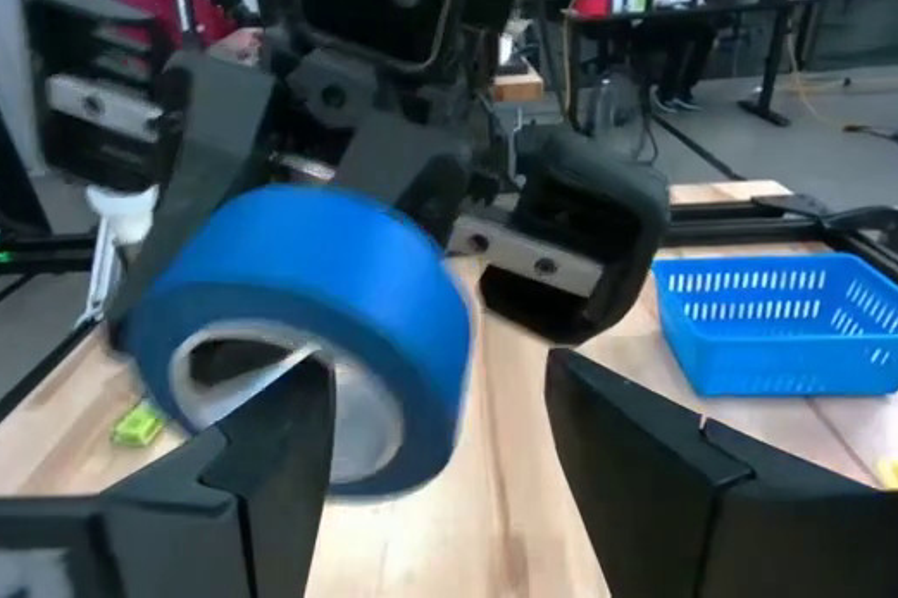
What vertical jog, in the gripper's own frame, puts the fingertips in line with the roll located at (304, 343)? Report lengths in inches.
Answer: up 0.7 inches
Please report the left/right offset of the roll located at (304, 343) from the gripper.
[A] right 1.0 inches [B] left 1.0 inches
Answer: B
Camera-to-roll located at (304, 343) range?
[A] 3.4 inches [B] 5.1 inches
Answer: A
